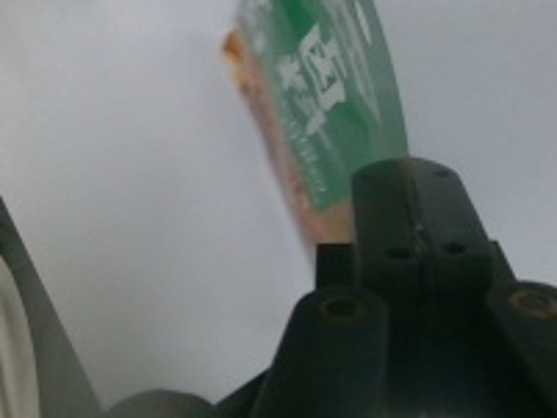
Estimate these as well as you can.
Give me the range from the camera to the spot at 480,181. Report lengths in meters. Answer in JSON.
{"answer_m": 0.285}

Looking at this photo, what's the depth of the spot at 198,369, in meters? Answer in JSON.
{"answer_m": 0.344}

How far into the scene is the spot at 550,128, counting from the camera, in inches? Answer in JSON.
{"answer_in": 10.7}

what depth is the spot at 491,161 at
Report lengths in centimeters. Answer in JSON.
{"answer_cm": 28.2}

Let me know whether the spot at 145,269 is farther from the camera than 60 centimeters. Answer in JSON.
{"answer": false}

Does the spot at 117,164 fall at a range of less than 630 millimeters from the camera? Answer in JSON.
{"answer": true}

